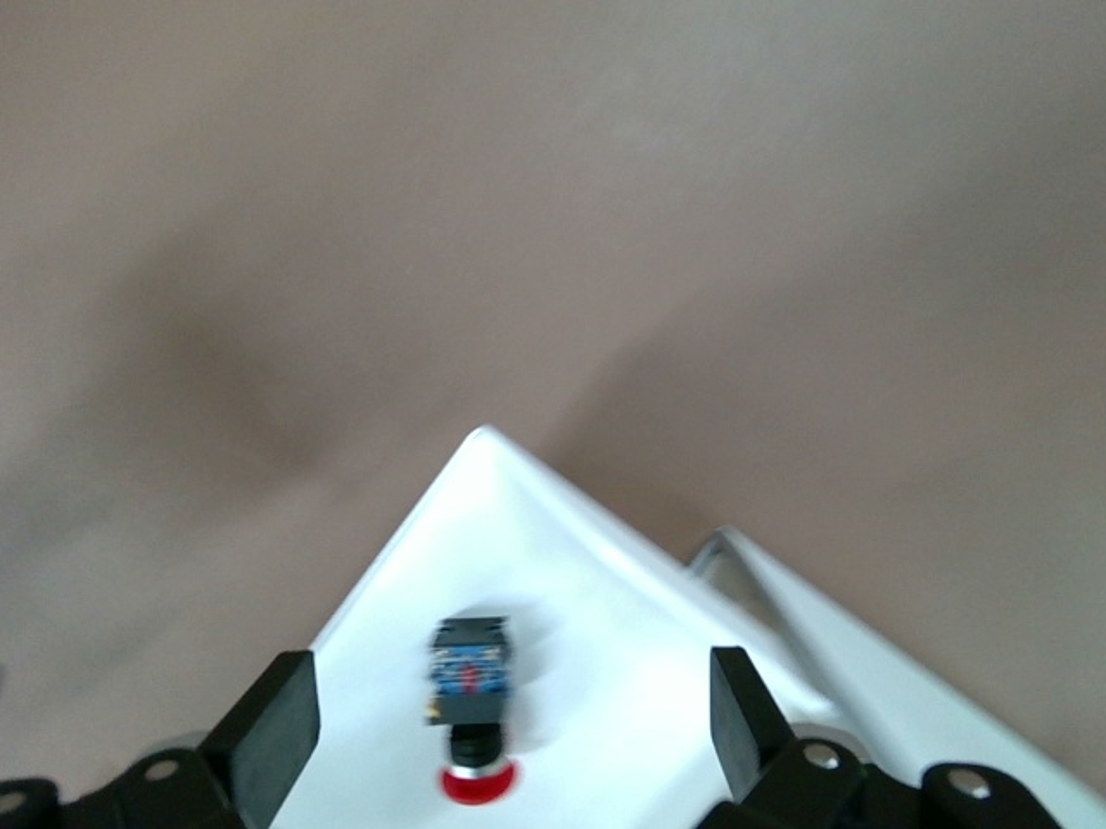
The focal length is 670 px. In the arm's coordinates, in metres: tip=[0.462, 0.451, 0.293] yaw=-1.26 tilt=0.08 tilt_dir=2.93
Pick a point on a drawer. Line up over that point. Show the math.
Drawer: at (586, 577)
Spot straight below the gripper: (543, 488)
Error right in the picture: about 0.020 m
Error up in the picture: about -0.050 m
Picture right, in the arm's axes = (cos(yaw), sin(yaw)) = (cos(-1.26), sin(-1.26)) = (0.306, -0.952)
Picture up, in the arm's axes = (-sin(yaw), cos(yaw)) = (0.952, 0.306)
Move = error right * picture right + error up * picture up = 0.020 * (0.306, -0.952) + (-0.050) * (0.952, 0.306) = (-0.041, -0.034) m
Target = tip + move = (0.462, 0.451) + (-0.041, -0.034) = (0.421, 0.417) m
Length of the move = sqrt((-0.041)^2 + (-0.034)^2) = 0.053 m
Lined up to begin with (within 0.02 m)? 0.053 >= 0.02, so no
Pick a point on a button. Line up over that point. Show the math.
Button: at (469, 691)
Spot straight below the gripper: (543, 488)
Error right in the picture: about -0.035 m
Error up in the picture: about -0.092 m
Picture right, in the arm's axes = (cos(yaw), sin(yaw)) = (cos(-1.26), sin(-1.26)) = (0.306, -0.952)
Picture up, in the arm's axes = (-sin(yaw), cos(yaw)) = (0.952, 0.306)
Move = error right * picture right + error up * picture up = -0.035 * (0.306, -0.952) + (-0.092) * (0.952, 0.306) = (-0.098, 0.005) m
Target = tip + move = (0.462, 0.451) + (-0.098, 0.005) = (0.364, 0.456) m
Length of the move = sqrt((-0.098)^2 + 0.005^2) = 0.098 m
Lined up to begin with (within 0.02 m)? 0.098 >= 0.02, so no
